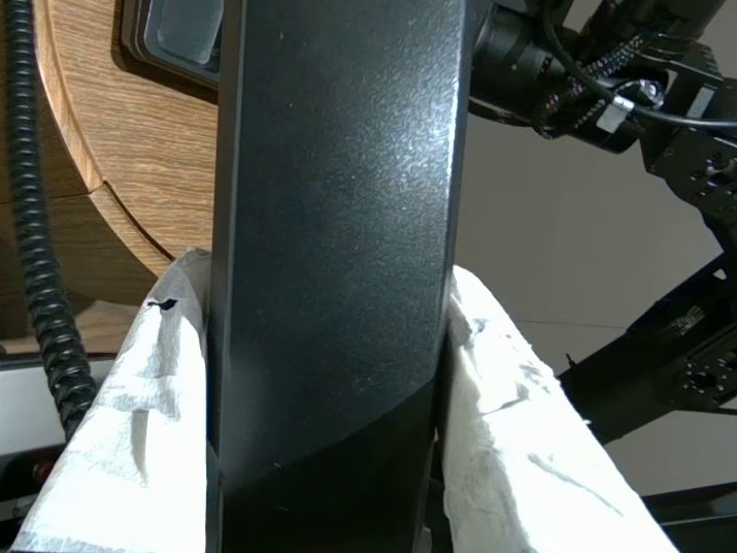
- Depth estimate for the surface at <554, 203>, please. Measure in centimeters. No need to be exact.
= 105
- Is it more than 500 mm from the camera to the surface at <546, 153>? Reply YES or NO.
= YES
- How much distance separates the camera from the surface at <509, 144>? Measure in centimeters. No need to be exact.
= 109
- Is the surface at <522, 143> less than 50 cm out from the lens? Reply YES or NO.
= NO
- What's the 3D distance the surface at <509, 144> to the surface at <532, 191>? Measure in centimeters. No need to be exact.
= 8
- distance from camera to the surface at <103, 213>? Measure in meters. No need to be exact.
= 0.37
